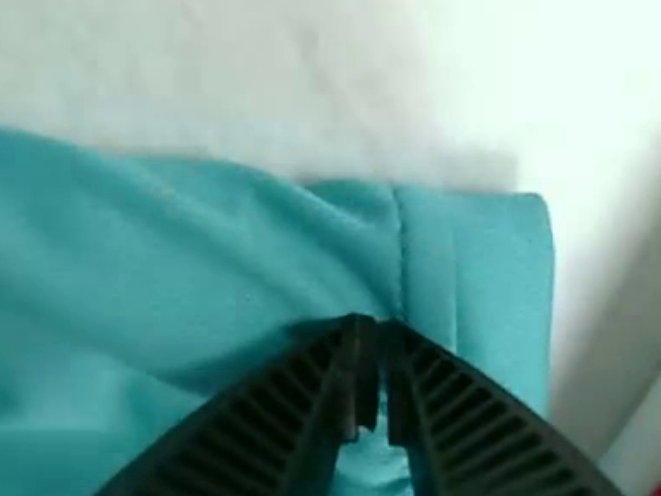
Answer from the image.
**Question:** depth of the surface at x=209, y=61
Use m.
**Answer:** 0.125m

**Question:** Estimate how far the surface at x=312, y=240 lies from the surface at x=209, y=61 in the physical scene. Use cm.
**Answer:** 3.3cm

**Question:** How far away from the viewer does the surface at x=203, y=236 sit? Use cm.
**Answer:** 12.7cm

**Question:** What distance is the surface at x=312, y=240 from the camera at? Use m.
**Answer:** 0.128m

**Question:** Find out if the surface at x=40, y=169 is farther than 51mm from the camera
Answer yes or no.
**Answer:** yes

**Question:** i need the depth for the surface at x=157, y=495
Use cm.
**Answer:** 9.3cm

